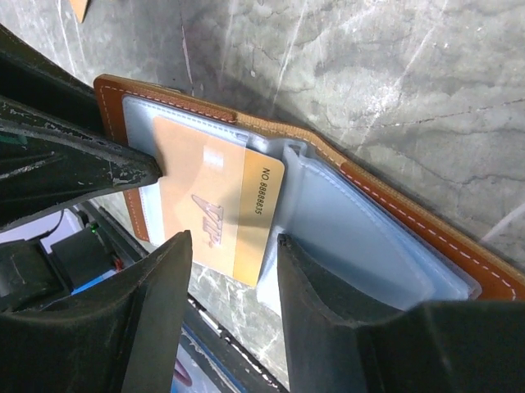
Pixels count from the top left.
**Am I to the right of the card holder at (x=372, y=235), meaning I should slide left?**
no

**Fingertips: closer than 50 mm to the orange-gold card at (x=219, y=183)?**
yes

